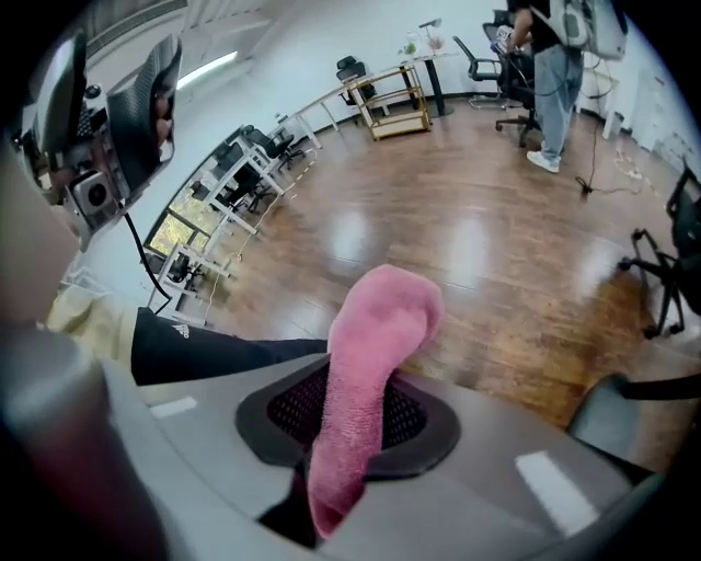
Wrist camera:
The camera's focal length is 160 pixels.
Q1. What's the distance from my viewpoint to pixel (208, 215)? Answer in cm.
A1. Looks like 311.6 cm.

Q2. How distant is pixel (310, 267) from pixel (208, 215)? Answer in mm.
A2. Approximately 4028 mm.

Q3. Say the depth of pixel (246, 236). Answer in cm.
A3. It's 201.7 cm away.

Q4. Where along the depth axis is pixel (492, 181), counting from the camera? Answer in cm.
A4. About 76.9 cm.

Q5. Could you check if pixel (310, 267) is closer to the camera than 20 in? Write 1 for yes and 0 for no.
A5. 0

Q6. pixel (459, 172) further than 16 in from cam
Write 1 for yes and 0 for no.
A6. 1

